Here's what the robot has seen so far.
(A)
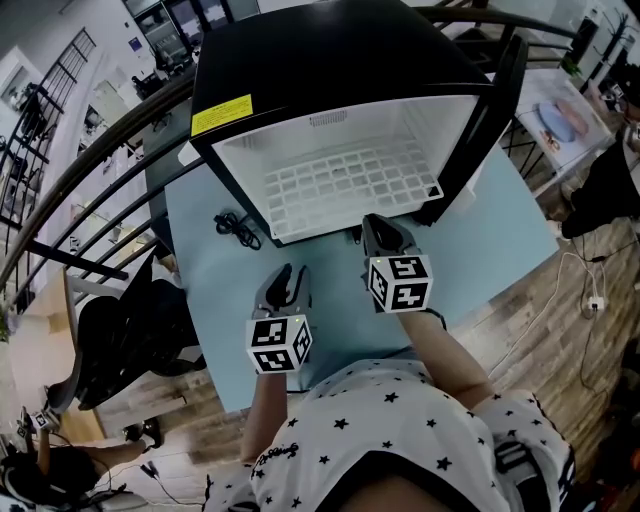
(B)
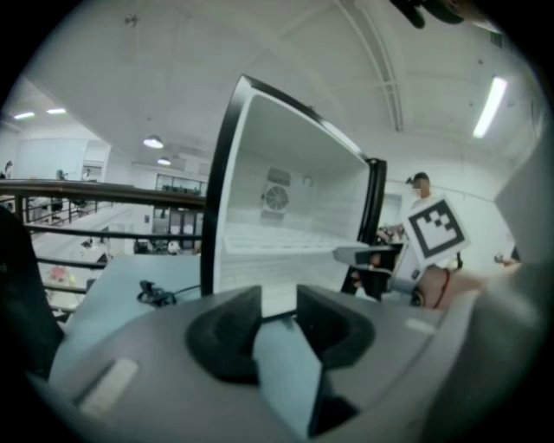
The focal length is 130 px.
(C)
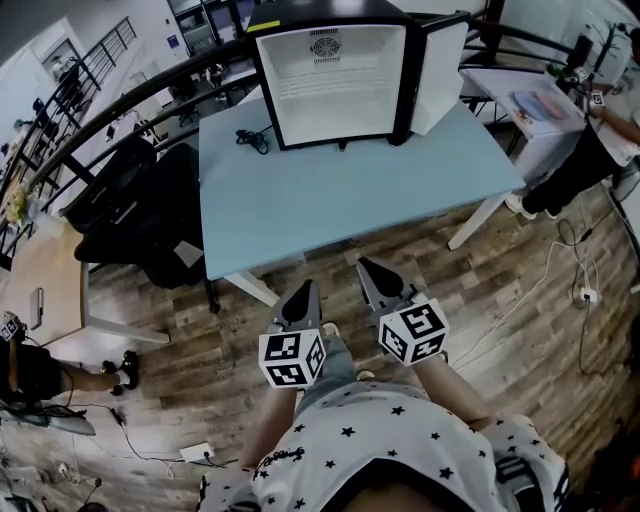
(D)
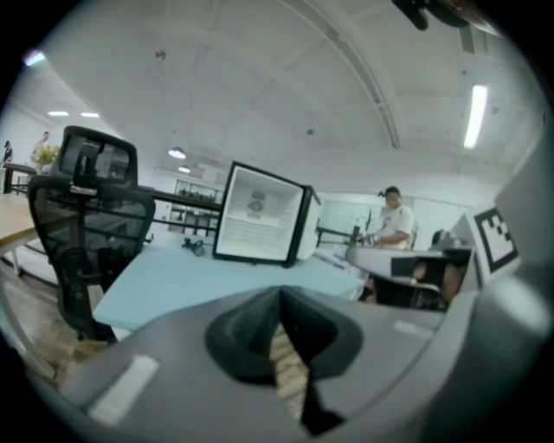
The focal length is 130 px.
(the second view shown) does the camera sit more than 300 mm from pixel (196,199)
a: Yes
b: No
a
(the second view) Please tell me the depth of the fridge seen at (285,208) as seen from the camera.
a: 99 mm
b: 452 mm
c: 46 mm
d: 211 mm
b
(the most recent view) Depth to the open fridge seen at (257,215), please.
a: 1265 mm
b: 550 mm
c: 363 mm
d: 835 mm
d
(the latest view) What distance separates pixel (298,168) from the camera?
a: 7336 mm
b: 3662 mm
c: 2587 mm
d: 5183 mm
b
